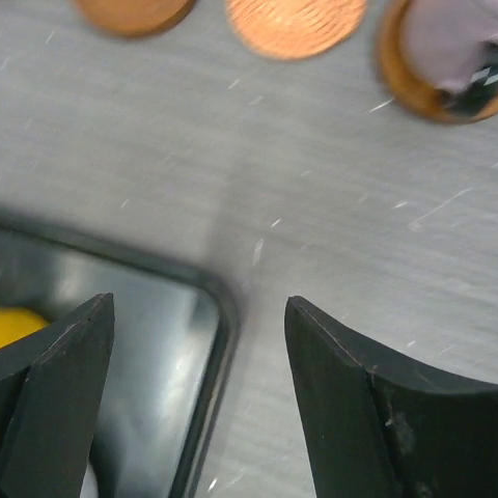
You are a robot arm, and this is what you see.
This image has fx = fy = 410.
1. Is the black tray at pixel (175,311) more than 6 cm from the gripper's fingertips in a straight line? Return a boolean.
True
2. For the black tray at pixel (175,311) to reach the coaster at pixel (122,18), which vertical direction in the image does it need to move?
up
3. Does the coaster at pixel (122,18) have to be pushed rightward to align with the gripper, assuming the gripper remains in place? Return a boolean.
True
